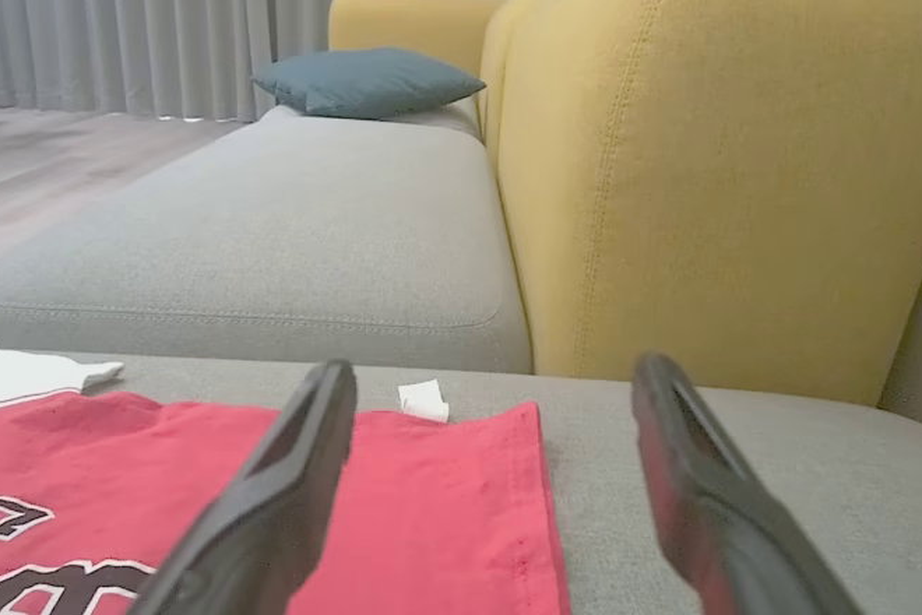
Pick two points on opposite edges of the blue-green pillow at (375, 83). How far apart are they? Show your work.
True size ≈ 54.1 cm
Edge pixels: (265, 90), (475, 77)
Size in pixels = sqrt((475 - 265)^2 + (90 - 77)^2) = 210 px
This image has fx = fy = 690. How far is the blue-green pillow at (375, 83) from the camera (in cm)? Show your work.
Depth = focal length * true size / size in pixels = 690 * 54.1 / 210 = 177.8 cm
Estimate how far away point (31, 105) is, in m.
3.566
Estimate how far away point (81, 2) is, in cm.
339.0
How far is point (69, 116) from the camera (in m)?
3.419
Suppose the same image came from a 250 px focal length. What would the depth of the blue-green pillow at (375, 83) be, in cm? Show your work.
Depth = focal length * true size / size in pixels = 250 * 54.1 / 210 = 64.4 cm
